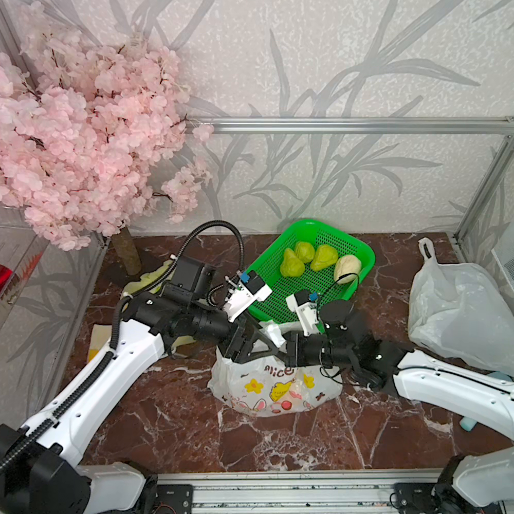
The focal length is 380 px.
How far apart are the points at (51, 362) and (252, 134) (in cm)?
80.6
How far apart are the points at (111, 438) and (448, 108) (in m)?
1.128
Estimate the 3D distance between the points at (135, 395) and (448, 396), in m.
0.688
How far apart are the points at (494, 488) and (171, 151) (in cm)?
84.8
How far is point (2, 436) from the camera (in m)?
0.406
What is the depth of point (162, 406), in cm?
88.4
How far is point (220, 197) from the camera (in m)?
1.169
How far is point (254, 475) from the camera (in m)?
0.797
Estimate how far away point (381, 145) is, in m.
1.037
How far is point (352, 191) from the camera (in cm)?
115.3
